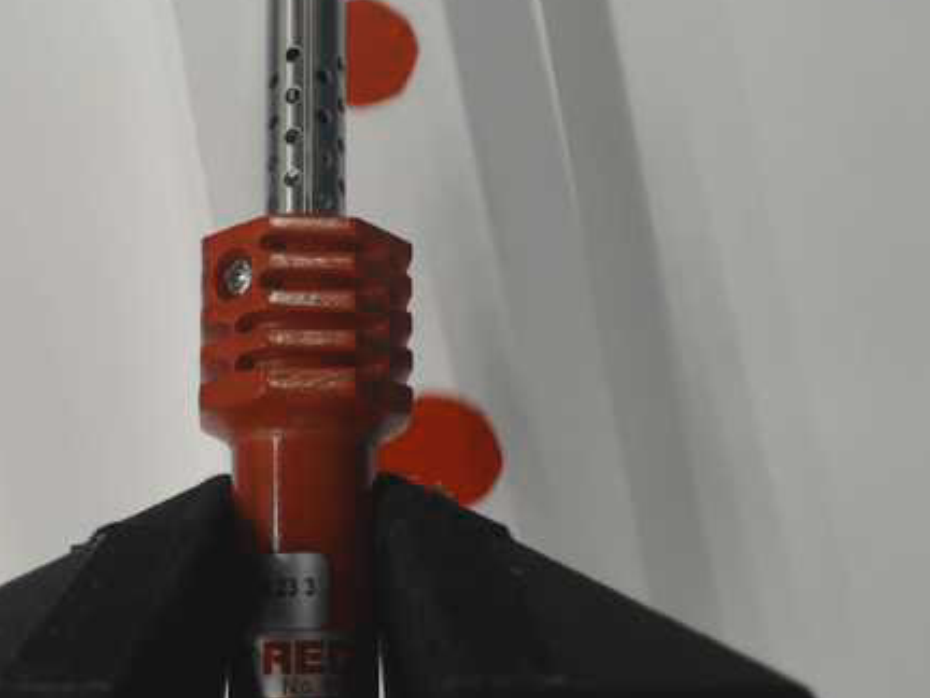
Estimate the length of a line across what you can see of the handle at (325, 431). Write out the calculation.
Real size ~ 2.0 cm
Edge pixels: (214, 431), (392, 431)
Apparent size = 392 - 214 = 178 px
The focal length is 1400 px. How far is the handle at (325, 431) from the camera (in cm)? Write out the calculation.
Distance = focal length * real size / apparent size = 1400 * 2.0 / 178 = 15.7 cm
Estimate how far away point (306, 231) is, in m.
0.152
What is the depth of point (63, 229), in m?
0.233
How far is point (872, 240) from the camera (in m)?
0.221
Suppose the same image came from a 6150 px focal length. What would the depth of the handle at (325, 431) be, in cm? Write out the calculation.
Distance = focal length * real size / apparent size = 6150 * 2.0 / 178 = 69.1 cm
